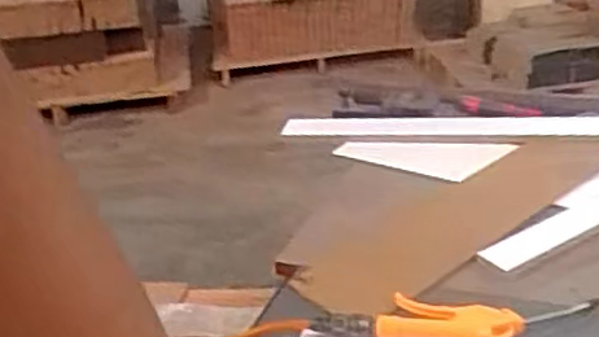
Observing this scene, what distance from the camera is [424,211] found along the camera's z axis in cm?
117.1

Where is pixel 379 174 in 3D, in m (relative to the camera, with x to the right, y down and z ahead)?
(0.115, 0.008, 1.175)

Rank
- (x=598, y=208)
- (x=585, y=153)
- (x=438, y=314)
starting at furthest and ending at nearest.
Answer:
(x=585, y=153) > (x=598, y=208) > (x=438, y=314)

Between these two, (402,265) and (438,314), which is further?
(402,265)

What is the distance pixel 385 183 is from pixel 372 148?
0.056 meters

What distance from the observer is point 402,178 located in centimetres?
115.9

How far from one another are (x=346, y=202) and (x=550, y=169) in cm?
30.3

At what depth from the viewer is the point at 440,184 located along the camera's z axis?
1137mm

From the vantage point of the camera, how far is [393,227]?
1.208 m

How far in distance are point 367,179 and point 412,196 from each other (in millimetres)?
71

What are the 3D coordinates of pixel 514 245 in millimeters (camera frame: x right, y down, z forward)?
(249, 90, 936)

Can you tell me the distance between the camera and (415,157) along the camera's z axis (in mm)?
1195

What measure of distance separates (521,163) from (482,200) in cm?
7.4

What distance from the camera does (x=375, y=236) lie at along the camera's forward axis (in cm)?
123.0

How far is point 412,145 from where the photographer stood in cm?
120.0

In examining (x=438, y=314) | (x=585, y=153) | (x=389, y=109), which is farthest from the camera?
(x=389, y=109)

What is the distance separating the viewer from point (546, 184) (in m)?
1.094

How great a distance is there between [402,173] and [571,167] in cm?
23.3

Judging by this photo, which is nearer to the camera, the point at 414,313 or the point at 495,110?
the point at 414,313

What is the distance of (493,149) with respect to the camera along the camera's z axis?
1163 mm

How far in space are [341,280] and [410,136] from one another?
254mm

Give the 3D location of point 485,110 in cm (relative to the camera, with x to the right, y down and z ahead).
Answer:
(28.3, -8.8, 122.5)

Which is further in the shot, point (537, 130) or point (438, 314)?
point (537, 130)
